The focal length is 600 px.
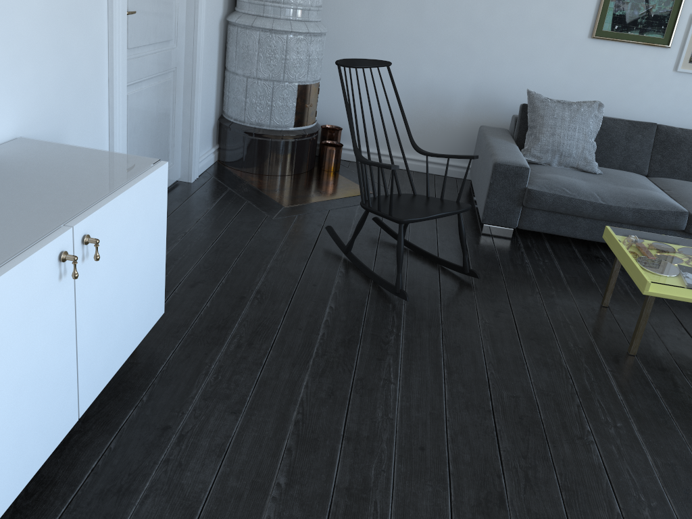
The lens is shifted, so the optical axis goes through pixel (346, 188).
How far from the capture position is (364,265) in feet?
10.0

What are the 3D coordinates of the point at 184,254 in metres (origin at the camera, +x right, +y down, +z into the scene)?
(-0.82, 0.33, 3.00)

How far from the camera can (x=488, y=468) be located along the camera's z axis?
1903mm

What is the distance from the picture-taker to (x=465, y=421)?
2.10 meters

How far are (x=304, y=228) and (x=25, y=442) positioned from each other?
2133mm

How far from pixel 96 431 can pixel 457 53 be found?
3.60 metres

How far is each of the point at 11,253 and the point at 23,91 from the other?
7.30m

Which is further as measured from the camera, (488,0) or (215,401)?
(488,0)

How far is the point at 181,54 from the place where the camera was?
3.64 metres

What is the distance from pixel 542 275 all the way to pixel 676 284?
27.4ft

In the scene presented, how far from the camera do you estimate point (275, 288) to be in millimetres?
2801

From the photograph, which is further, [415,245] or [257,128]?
[257,128]

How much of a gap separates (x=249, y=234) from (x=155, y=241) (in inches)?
48.9

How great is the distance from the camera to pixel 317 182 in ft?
14.1

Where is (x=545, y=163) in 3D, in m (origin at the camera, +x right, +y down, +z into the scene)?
(1.34, -0.17, 4.00)

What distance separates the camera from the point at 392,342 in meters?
2.50

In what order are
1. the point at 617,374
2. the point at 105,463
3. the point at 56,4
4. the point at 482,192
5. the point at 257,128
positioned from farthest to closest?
1. the point at 257,128
2. the point at 482,192
3. the point at 617,374
4. the point at 56,4
5. the point at 105,463

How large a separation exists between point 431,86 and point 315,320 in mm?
2579

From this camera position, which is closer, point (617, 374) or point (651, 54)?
point (617, 374)

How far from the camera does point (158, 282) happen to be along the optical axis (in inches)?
85.6

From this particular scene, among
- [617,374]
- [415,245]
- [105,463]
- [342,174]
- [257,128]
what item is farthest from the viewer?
[342,174]

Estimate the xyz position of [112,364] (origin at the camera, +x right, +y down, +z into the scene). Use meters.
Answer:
(-0.74, 0.56, 1.89)

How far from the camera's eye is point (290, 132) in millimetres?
4240
